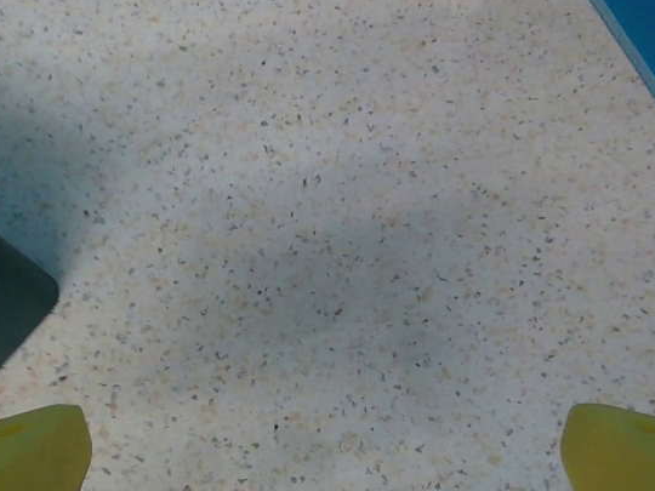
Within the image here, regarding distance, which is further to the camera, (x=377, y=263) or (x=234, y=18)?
(x=234, y=18)

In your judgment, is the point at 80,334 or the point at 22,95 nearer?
the point at 80,334

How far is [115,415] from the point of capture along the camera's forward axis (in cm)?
17.7

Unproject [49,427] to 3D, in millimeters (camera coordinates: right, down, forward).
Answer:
(-48, 32, 80)

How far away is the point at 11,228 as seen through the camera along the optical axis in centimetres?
20.5

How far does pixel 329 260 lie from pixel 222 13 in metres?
0.161

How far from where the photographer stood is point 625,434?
0.076 meters

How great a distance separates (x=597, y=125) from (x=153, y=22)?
246 millimetres

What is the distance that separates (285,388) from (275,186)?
92 millimetres

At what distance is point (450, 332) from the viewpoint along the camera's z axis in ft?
0.656

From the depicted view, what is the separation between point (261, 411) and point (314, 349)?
0.032 meters

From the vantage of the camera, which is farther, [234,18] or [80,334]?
[234,18]

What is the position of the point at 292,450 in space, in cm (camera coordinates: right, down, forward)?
(-1.3, 7.7, 17.6)

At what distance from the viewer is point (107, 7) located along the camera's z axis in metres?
0.264

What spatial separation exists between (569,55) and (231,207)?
8.30 inches

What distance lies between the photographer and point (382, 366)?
0.630 ft

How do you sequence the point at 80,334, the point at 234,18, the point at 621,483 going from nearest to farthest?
the point at 621,483 → the point at 80,334 → the point at 234,18

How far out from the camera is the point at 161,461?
0.172 metres

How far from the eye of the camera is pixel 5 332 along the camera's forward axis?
0.560 feet

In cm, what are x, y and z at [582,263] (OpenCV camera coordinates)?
(11.6, 0.8, 21.8)

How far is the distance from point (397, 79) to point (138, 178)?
0.143 m

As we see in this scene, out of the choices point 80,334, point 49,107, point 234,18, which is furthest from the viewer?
point 234,18

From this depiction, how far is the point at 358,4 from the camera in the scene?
27.8cm
